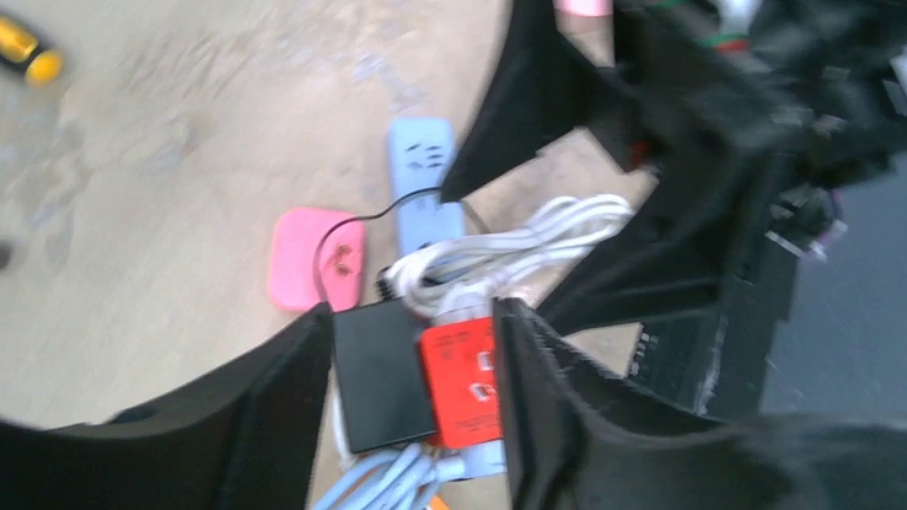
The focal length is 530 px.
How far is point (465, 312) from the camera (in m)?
0.295
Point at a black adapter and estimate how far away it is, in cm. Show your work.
Location: (385, 396)
Edges: (376, 304), (390, 445)
Apparent span = √((390 − 376)² + (445 − 304)²) = 142 px
True span ≈ 7.0 cm
Distance = focal length × true span ÷ apparent span = 530 × 7.0 ÷ 142 = 26.1 cm
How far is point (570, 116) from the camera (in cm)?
24.9
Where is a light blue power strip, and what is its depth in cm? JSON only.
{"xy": [420, 138], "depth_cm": 36.9}
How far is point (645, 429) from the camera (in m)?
0.066
